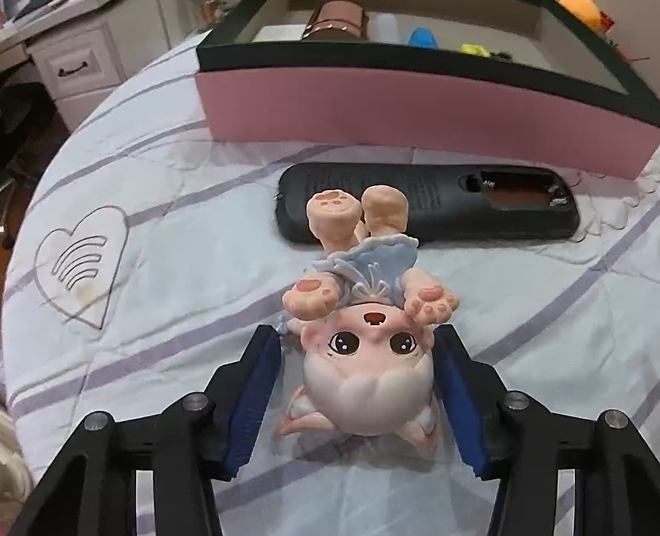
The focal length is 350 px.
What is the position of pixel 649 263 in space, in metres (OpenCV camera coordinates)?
(0.175, 0.002, 0.136)

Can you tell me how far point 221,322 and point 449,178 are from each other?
4.57 inches

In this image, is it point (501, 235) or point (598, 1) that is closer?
point (501, 235)

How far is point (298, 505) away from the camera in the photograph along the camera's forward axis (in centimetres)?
9.5

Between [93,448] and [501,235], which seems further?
[501,235]

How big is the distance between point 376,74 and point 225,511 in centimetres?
18.7

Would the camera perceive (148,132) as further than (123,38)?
No

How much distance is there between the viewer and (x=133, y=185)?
0.542 feet

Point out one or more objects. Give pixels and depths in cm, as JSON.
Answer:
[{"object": "black remote", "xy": [430, 201], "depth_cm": 14.6}, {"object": "small pink doll", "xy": [365, 369], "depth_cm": 9.1}]

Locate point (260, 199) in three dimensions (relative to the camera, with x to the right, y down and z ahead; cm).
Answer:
(-3.3, -3.1, 16.0)

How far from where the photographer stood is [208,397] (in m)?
0.082

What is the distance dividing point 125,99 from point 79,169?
0.077 m

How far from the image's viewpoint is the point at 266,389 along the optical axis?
0.104m

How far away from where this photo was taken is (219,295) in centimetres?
13.5

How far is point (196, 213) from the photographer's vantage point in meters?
0.156

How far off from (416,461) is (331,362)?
0.048 meters

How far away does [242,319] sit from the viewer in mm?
130

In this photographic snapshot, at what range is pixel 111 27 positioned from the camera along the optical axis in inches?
22.04
